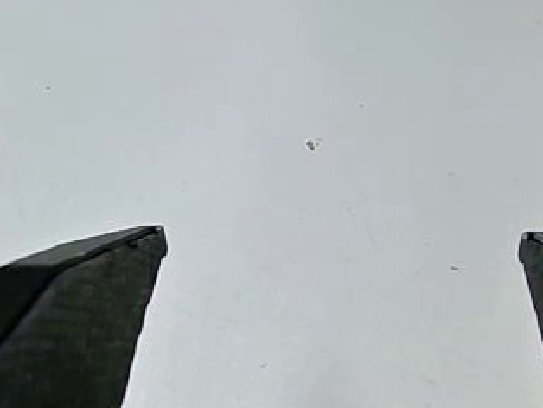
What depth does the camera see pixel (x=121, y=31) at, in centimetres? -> 25.0 centimetres.
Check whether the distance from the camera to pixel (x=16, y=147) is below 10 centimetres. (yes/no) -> No.
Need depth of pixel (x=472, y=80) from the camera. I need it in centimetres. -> 21.3 centimetres.
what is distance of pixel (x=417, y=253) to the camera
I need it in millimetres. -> 155 millimetres.
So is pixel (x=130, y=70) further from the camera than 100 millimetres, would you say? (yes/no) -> Yes.
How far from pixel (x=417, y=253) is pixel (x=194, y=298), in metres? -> 0.067 metres.
